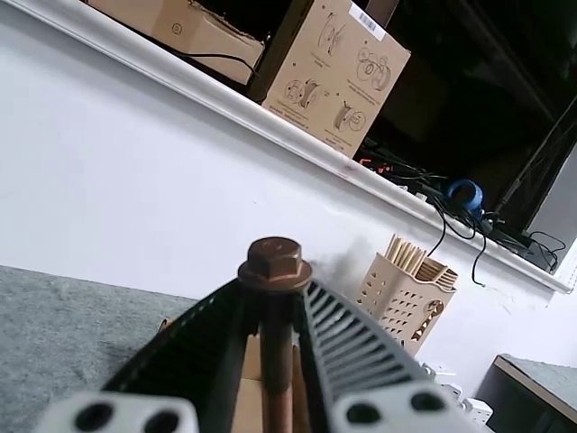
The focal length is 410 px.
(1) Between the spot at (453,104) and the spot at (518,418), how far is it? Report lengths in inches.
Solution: 31.3 in
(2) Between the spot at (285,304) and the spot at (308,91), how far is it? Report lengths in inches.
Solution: 19.1 in
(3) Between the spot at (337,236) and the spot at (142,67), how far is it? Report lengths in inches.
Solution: 15.1 in
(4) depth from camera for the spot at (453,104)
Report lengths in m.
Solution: 0.928 m
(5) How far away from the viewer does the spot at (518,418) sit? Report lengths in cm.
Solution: 102.2 cm
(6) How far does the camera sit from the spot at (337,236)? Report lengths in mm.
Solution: 662 mm
